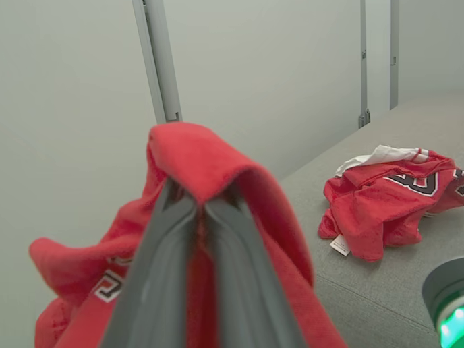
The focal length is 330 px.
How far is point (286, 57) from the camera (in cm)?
106.2
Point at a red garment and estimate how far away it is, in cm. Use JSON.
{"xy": [393, 186], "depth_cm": 44.4}
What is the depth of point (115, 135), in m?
0.694
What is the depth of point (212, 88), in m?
0.863
